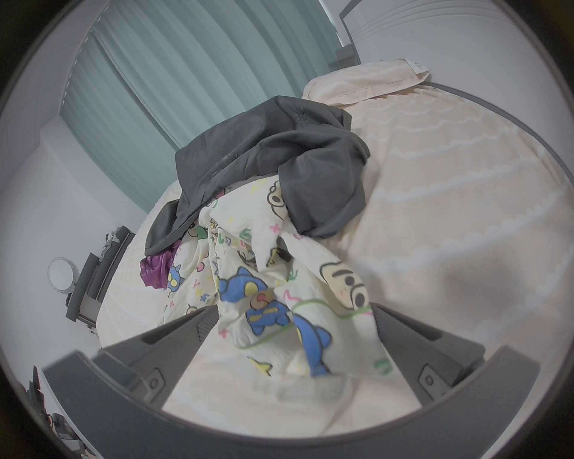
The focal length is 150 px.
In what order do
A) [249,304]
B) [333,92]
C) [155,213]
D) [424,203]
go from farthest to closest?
[155,213] → [333,92] → [424,203] → [249,304]

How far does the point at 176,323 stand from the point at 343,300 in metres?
0.09

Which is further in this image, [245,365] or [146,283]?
[146,283]

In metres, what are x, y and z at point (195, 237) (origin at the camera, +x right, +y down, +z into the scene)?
(-0.139, 0.011, 0.217)

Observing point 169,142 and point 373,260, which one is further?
point 169,142

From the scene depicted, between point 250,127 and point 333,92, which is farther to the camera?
point 333,92

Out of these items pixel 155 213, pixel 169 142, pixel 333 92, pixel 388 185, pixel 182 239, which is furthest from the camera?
pixel 169 142

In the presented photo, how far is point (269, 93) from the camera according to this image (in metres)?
0.98

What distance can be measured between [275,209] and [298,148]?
76mm

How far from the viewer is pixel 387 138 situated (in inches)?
8.50

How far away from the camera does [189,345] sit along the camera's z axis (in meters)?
0.06

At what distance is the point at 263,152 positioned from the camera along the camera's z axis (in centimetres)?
15.4

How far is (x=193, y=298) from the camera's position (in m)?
0.16

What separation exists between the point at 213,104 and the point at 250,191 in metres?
1.47

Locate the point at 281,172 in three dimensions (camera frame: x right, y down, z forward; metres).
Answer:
(-0.005, -0.055, 0.144)

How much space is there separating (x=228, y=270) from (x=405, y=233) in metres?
0.16

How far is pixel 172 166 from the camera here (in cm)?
146.3

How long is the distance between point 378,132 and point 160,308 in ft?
1.76

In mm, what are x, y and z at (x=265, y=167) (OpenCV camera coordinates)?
(-22, -66, 157)

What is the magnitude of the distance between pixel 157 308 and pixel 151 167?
2.06 meters

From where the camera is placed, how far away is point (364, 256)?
12.5 cm

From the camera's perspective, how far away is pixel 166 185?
1670 mm

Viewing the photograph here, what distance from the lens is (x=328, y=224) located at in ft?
0.46
